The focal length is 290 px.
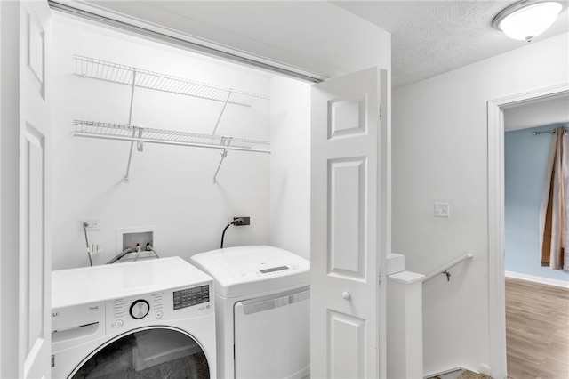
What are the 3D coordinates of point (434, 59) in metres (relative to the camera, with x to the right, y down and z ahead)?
(1.07, -0.93, 2.08)

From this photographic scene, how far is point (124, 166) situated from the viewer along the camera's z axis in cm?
206

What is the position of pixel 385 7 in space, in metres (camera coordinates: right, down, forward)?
(0.52, -0.94, 1.50)

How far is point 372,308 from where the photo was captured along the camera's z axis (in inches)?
53.2

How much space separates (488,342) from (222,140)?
2.44 meters

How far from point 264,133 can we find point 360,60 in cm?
127

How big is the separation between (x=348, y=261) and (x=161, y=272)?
3.49 ft

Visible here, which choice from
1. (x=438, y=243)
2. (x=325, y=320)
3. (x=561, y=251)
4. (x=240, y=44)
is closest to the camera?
(x=240, y=44)

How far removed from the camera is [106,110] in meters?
2.01

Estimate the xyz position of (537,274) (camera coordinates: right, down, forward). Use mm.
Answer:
(3839, 1289, 4398)

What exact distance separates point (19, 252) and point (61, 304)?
818 millimetres

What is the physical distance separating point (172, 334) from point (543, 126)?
17.9 feet

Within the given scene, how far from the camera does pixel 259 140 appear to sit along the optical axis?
8.83 ft

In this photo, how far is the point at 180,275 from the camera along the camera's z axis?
1.63 metres

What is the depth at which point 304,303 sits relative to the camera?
187cm

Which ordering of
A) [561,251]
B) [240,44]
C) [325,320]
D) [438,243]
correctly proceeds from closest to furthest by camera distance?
[240,44]
[325,320]
[438,243]
[561,251]

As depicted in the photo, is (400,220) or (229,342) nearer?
(229,342)

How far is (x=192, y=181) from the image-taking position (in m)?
2.34

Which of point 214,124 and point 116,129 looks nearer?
point 116,129

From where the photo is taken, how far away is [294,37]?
139 centimetres

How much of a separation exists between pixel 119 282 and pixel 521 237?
5.49 m

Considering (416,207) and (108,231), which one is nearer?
(108,231)

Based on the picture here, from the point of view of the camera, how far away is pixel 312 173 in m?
1.65
